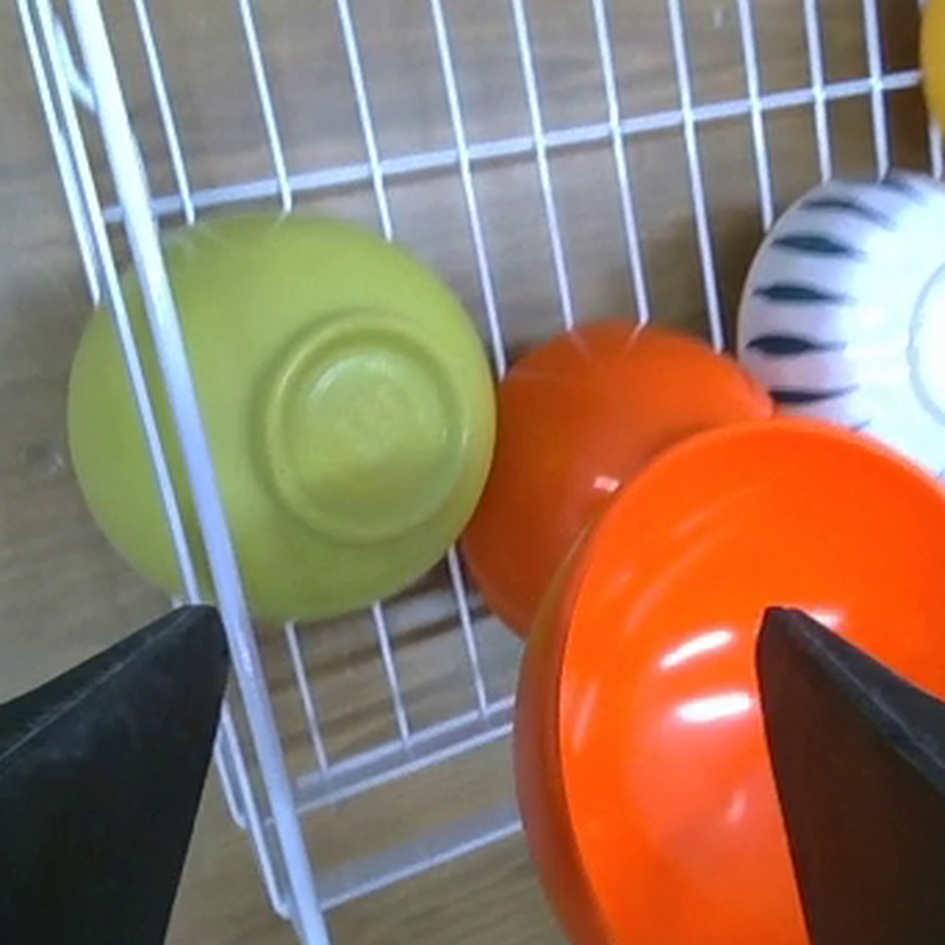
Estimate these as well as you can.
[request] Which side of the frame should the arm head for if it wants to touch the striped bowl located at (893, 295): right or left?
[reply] right
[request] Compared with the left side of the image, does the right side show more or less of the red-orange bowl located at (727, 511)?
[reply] more
